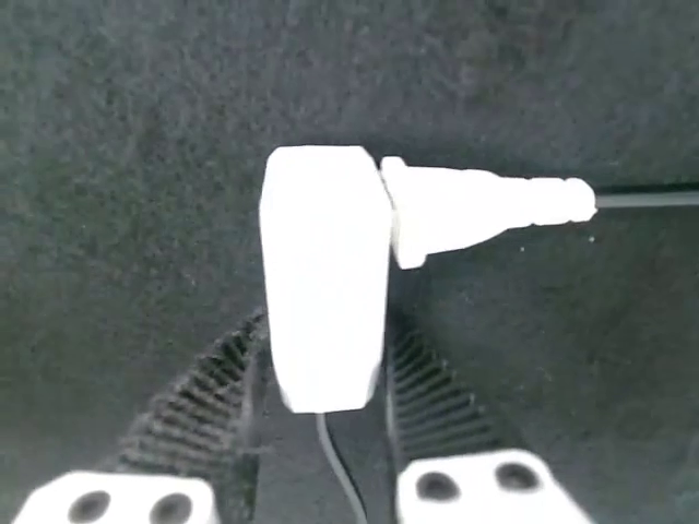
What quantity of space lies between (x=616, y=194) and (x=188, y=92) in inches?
3.75

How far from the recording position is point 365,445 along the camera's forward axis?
0.160m

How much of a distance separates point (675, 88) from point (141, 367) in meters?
0.148

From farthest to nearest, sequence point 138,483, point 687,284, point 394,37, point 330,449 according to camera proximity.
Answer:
1. point 330,449
2. point 687,284
3. point 394,37
4. point 138,483

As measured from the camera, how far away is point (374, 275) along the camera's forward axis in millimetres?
97

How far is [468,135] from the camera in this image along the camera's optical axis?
10.4 cm

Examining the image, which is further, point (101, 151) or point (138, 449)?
point (101, 151)

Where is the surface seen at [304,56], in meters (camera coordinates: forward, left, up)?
(0.100, 0.008, 0.040)

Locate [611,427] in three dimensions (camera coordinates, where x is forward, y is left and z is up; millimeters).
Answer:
(144, -77, -50)

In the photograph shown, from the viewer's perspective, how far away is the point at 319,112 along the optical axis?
0.105 metres

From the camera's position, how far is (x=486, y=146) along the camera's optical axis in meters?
0.105

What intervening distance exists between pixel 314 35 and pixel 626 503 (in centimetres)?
16.9

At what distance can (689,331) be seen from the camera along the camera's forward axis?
0.409 feet

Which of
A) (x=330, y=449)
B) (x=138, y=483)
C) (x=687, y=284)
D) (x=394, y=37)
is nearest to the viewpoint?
(x=138, y=483)

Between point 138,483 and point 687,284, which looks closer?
point 138,483

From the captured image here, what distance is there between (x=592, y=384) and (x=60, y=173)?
5.80 inches

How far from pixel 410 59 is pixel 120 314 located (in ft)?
0.325

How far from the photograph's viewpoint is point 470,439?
3.40 inches

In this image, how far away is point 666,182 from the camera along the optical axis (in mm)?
106

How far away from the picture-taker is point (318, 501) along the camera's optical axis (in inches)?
6.85

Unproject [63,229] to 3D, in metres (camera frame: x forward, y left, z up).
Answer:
(0.124, 0.070, 0.006)

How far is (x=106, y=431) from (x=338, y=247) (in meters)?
0.115

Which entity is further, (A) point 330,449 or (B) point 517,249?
(A) point 330,449
